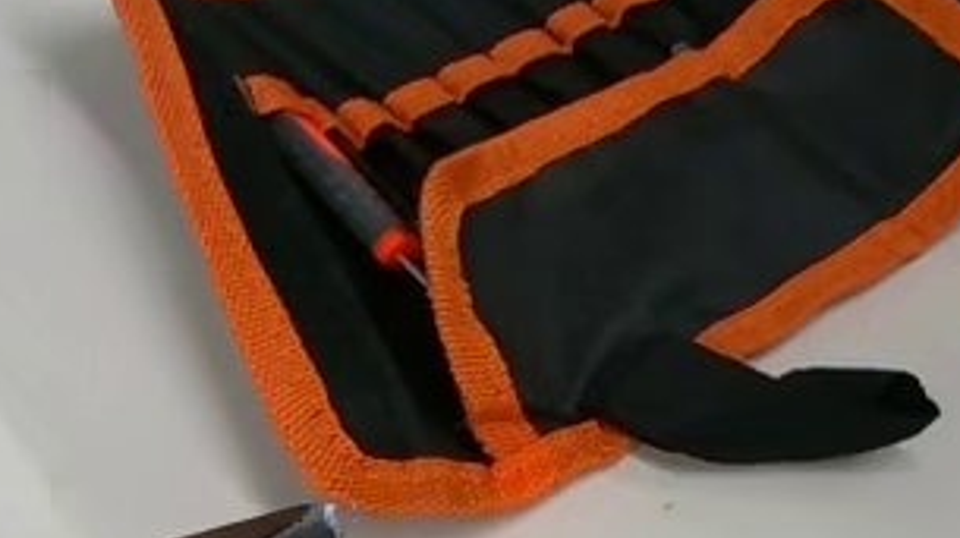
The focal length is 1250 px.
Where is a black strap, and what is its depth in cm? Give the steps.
Location: (672, 391)
Endpoints: (591, 383), (915, 434)
Apparent size = sqrt((915 - 591)^2 + (434 - 383)^2) = 328 px
Physical size ≈ 5.9 cm
Distance = focal length * physical size / apparent size = 1250 * 5.9 / 328 = 22.5 cm
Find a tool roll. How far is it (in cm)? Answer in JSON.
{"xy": [672, 83], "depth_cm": 27.1}
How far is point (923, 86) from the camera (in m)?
0.273
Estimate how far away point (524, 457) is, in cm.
21.4
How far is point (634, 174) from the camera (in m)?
0.255
